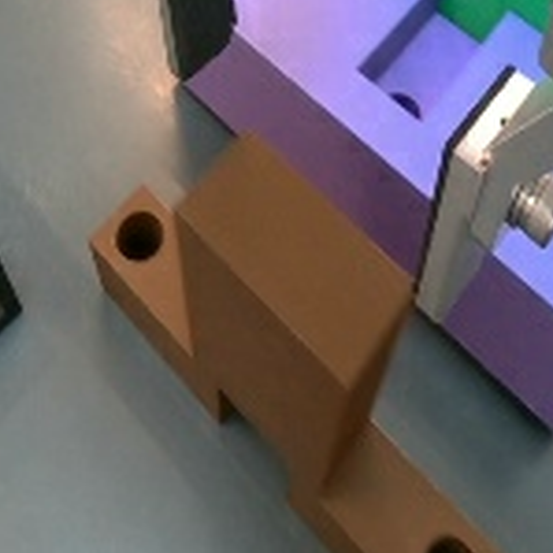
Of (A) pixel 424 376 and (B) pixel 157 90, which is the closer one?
(A) pixel 424 376

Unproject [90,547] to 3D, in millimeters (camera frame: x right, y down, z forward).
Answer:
(-69, 75, 214)

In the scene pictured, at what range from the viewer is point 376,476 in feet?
0.654

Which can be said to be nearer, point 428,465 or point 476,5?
point 428,465

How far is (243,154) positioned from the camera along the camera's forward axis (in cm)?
16.3

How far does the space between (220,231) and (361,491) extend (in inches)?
3.51

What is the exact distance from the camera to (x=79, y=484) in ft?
0.732

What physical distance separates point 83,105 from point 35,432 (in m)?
0.134

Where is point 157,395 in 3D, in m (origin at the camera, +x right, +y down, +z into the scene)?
(-0.049, 0.037, 0.239)

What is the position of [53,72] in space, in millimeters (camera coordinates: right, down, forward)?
(-120, -82, 310)

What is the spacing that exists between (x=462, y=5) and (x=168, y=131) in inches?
6.05

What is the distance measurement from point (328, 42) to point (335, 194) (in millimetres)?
50

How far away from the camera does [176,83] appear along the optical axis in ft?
1.020

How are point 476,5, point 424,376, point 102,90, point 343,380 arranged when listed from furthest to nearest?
point 102,90, point 476,5, point 424,376, point 343,380

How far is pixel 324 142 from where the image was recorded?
24.7cm

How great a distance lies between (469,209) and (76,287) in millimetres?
192

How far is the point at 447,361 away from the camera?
251 millimetres

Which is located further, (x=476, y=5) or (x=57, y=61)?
(x=57, y=61)

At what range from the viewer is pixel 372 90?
24.1 centimetres

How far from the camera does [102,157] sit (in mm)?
288

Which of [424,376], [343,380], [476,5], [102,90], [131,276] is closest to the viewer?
[343,380]

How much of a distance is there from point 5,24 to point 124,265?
16.8 cm

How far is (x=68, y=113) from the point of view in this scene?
0.299m
